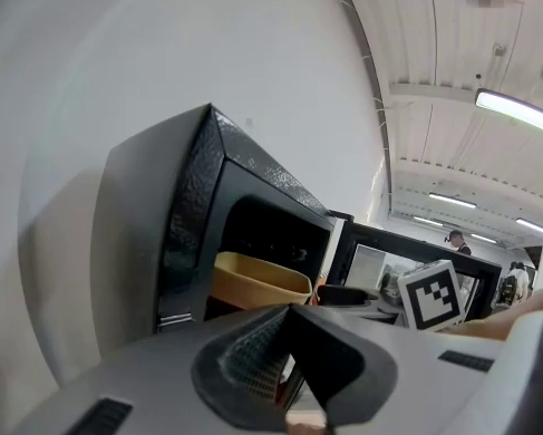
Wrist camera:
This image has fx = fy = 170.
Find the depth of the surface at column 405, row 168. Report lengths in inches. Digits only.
113.9
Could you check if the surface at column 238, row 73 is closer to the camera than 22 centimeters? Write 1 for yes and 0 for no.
0
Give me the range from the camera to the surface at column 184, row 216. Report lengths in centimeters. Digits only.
7.9
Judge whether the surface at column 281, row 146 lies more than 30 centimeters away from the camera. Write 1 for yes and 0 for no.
1
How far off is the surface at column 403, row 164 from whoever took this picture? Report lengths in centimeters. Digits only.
285.9
